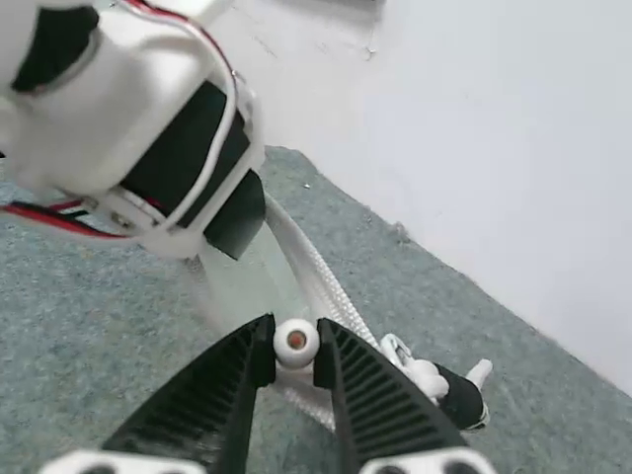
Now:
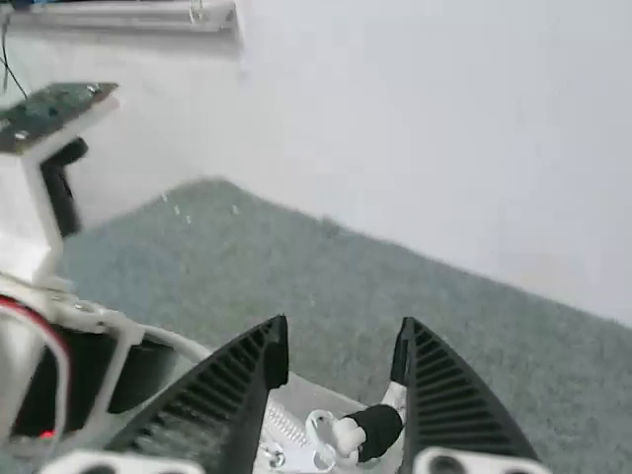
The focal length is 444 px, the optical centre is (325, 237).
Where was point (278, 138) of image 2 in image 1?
[380, 127]
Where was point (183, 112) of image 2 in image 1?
[289, 72]
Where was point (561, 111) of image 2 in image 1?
out of view
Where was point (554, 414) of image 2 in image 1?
out of view
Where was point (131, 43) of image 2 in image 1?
out of view
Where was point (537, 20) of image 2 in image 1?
out of view
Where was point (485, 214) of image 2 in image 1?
[582, 275]
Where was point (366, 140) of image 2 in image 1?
[477, 156]
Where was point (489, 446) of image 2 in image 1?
on the gripper
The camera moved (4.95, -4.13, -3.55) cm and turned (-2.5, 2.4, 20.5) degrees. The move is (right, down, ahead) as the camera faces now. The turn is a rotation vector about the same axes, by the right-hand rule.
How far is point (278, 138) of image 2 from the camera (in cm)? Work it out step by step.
Same point in image 1: (380, 127)
Lens distortion: small
With the camera's turn undone = (380, 127) rotated by (2.5, -2.4, -20.5) degrees = (316, 98)
Disparity in y = 98 - 138 = -40 px
Pixels from centre = 98 - 237 = -139 px
Depth = (focal length * move down - pixels from centre * move ahead) / disparity = (444 * (-4.13) - (-139) * (-3.55)) / (-40) = (-1833.72 - 493.45) / (-40) = -2327.17 / (-40) = 58.2 cm
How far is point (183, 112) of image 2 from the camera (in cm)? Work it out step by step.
Same point in image 1: (289, 72)
Lens distortion: small
With the camera's turn undone = (289, 72) rotated by (2.5, -2.4, -20.5) degrees = (209, 76)
Disparity in y = 76 - 112 = -36 px
Pixels from centre = 76 - 237 = -161 px
Depth = (focal length * move down - pixels from centre * move ahead) / disparity = (444 * (-4.13) - (-161) * (-3.55)) / (-36) = (-1833.72 - 571.55) / (-36) = -2405.27 / (-36) = 66.8 cm
